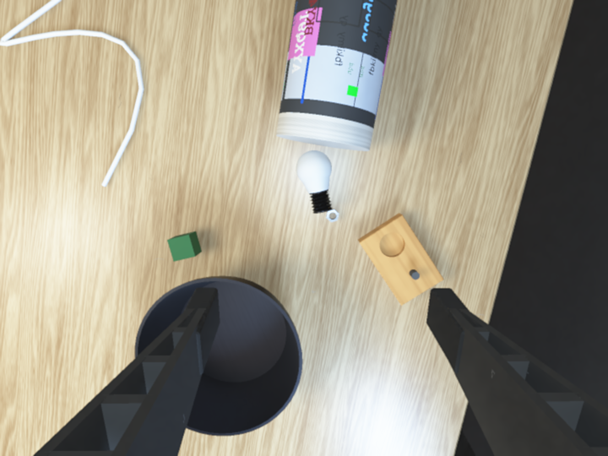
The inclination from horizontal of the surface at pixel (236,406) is 73 degrees.
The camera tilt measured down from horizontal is 81 degrees.
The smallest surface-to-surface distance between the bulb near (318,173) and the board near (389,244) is 3.6 centimeters.
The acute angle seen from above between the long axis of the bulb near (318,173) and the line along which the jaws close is 77 degrees.
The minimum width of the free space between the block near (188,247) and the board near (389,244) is 13.6 centimeters.
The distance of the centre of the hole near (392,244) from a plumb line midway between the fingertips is 6.1 centimeters.
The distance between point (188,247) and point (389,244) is 16.7 centimeters.
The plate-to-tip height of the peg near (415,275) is 0.9 centimeters.
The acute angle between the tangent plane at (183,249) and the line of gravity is 90 degrees.
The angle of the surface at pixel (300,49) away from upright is 44 degrees.
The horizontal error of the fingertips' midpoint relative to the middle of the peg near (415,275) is 8.7 centimeters.
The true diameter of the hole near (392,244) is 2.1 centimeters.
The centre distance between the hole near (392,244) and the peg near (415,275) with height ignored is 3.0 centimeters.
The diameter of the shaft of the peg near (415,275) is 0.7 centimeters.
